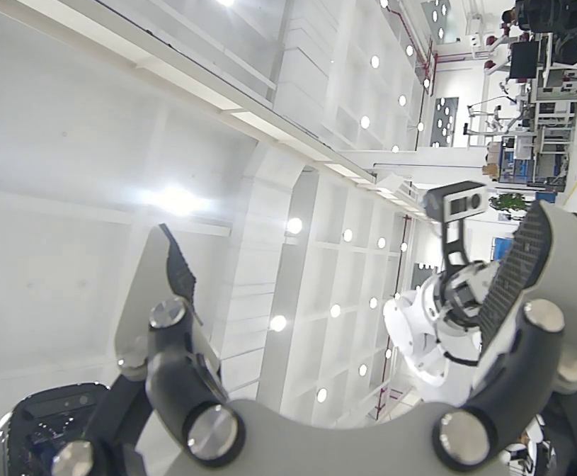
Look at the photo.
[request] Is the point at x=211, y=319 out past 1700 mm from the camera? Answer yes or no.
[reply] Yes
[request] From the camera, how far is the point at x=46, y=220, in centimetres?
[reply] Approximately 269.8 cm
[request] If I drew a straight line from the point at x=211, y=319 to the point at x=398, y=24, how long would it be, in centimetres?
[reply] Approximately 601.5 cm
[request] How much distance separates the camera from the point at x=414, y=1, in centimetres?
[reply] Approximately 593.6 cm
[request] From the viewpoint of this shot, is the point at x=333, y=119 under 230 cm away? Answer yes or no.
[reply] No
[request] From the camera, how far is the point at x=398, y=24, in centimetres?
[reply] Approximately 586.0 cm
